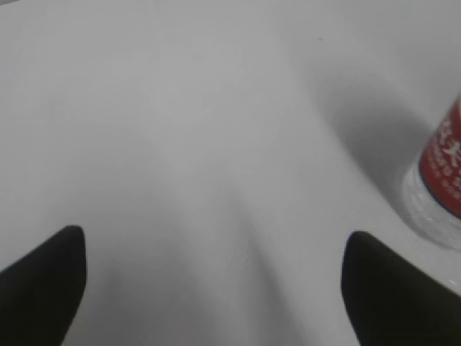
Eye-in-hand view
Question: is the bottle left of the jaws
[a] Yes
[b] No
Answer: b

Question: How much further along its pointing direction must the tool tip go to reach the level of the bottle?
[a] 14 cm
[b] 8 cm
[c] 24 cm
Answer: b

